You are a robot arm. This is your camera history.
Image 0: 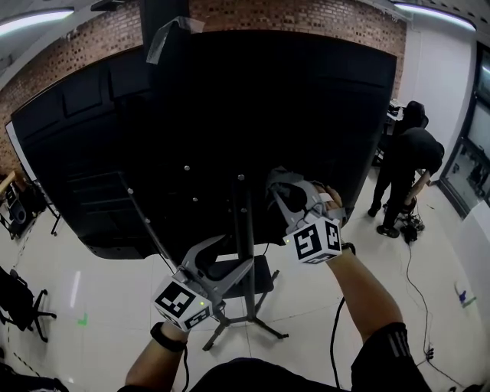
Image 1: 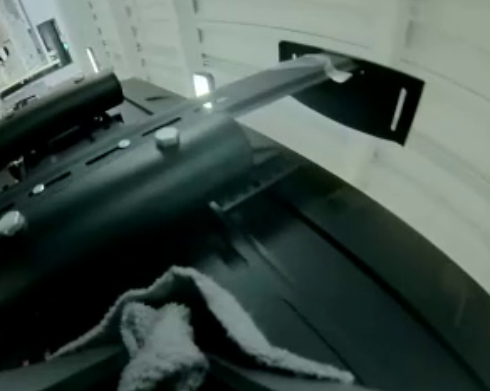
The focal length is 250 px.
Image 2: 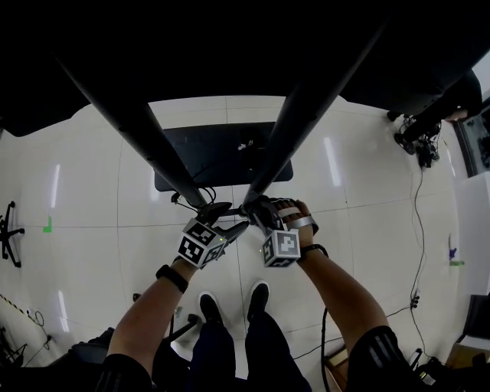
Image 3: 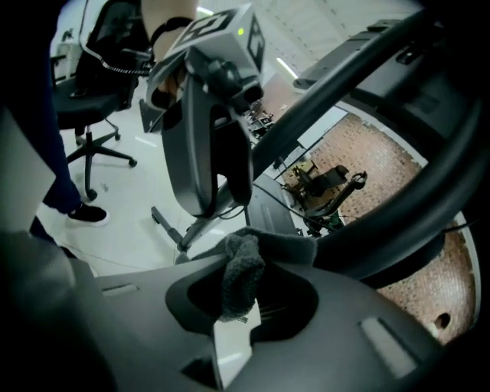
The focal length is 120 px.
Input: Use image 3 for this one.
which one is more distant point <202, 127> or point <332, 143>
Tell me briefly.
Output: For point <202, 127> versus point <332, 143>, the deeper object is point <332, 143>.
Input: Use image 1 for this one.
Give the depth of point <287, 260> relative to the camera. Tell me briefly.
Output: Point <287, 260> sits 23.8cm from the camera.
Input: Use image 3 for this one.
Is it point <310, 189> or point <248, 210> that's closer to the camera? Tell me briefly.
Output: Looking at point <310, 189> and point <248, 210>, the camera sits closer to point <248, 210>.
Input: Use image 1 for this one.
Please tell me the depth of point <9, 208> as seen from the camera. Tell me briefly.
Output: Seen from the camera, point <9, 208> lies at a depth of 15.7cm.
